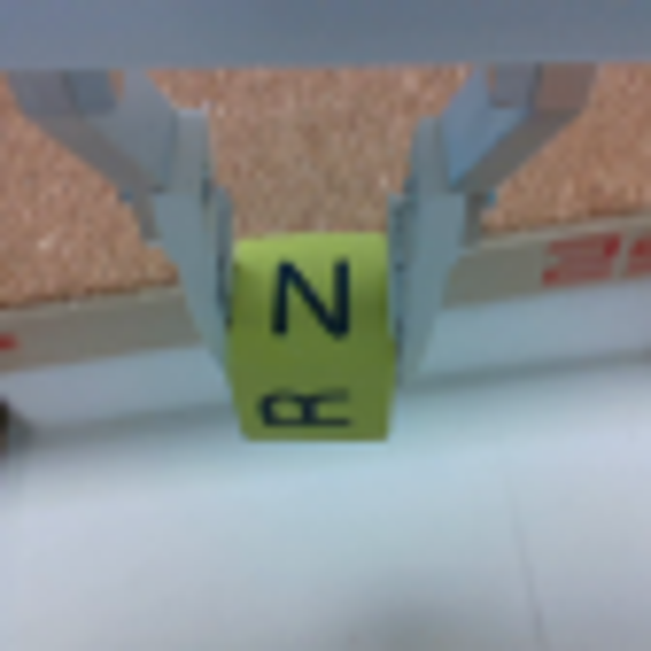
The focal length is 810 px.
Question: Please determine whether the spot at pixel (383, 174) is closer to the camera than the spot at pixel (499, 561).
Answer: yep

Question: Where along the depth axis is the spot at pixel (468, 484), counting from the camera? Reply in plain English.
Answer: Close to 0.320m.

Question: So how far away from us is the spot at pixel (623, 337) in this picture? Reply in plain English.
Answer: The camera is 0.326m from the spot at pixel (623, 337).

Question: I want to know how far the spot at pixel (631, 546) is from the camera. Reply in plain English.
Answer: The spot at pixel (631, 546) sits about 0.299m away.

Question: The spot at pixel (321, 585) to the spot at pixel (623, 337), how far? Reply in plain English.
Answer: ~0.153m

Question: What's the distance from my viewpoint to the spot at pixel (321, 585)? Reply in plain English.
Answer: It's about 0.309m away.

